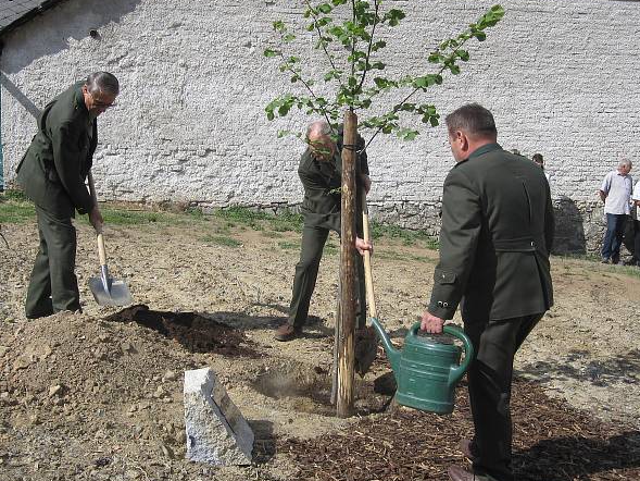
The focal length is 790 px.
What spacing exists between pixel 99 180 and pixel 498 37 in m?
7.71

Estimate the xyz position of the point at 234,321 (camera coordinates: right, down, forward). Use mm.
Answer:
(-761, 719, 7055)

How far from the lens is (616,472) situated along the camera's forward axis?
4384 millimetres

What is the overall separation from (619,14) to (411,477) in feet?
43.0

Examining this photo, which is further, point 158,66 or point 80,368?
point 158,66

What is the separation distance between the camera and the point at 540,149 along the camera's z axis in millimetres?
15040

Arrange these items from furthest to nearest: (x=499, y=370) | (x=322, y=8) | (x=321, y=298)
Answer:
(x=321, y=298), (x=322, y=8), (x=499, y=370)

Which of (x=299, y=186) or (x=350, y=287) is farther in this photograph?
(x=299, y=186)

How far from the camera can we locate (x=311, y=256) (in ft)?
21.5

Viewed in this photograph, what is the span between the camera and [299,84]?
14.0 m

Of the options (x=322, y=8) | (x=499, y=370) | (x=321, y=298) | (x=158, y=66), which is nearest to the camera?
(x=499, y=370)

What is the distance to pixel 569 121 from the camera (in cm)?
1499

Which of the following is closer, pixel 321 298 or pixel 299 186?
pixel 321 298

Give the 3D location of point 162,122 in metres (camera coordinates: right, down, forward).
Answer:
(-2.77, -2.07, 14.01)

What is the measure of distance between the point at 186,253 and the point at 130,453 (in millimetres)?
5909

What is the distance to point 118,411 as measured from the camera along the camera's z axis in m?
4.64

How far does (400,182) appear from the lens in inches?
582

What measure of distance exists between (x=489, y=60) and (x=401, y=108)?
10.5 m

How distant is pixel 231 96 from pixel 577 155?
662cm

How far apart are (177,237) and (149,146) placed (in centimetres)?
331

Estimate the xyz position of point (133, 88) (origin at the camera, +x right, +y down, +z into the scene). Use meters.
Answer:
(-3.24, -2.63, 13.83)

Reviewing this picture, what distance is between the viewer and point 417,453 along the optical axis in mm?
4430

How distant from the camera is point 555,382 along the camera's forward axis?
6.18 meters
